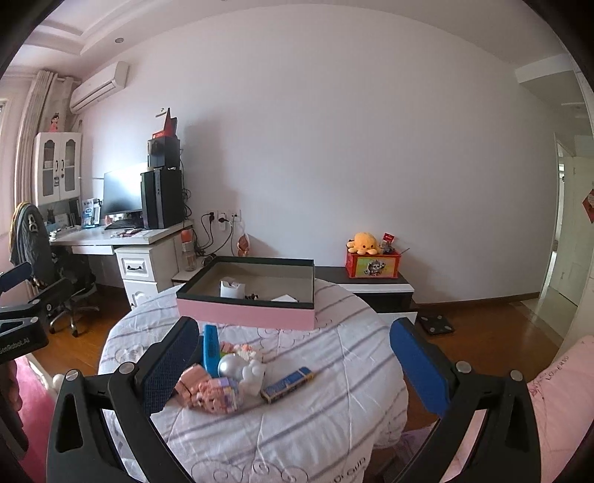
How far from the camera would you say the spot at pixel [146, 166] is? Reply in plain English.
The camera is 1.29 m from the spot at pixel [146, 166].

State how much farther from the camera the spot at pixel [106, 199] is than the spot at pixel [299, 367]. Reply in plain English.
My estimate is 1.06 m.

Report the depth value at the spot at pixel [264, 150]. Reply in plain English.
1.39 m, roughly.

